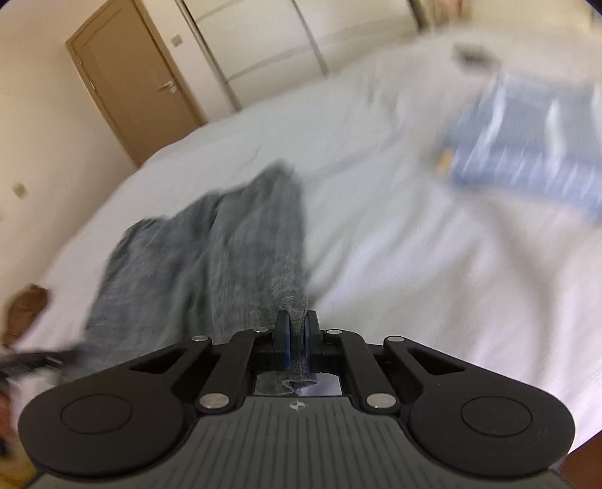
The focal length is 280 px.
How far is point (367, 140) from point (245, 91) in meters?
2.030

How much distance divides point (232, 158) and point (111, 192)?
6.547 ft

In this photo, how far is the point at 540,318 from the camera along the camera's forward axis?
0.120 meters

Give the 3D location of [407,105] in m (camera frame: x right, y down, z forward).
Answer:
(0.190, -0.284, 0.442)

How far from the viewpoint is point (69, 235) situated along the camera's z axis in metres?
1.503

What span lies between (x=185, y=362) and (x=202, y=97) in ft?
7.930

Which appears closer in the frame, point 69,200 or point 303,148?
point 303,148

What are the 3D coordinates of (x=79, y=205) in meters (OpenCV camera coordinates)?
(-1.706, -0.410, 1.626)

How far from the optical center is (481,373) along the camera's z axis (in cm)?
6.2

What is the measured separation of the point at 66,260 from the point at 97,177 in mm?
1626

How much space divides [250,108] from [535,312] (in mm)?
1273

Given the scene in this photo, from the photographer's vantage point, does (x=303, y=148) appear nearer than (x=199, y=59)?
Yes

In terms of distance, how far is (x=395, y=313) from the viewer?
0.163 metres

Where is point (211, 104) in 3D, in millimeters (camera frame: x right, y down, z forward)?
(-753, -1260, 1974)

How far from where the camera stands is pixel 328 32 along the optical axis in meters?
1.666

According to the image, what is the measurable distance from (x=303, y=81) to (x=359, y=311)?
230.0cm

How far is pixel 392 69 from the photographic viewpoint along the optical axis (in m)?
0.565

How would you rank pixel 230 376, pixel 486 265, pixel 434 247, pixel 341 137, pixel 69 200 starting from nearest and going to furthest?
pixel 230 376, pixel 486 265, pixel 434 247, pixel 341 137, pixel 69 200

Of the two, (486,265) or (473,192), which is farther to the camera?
(473,192)

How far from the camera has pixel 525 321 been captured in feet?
0.406

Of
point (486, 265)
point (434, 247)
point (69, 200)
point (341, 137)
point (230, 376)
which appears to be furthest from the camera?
point (69, 200)

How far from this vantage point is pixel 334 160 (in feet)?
1.419

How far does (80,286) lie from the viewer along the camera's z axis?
44.9 cm
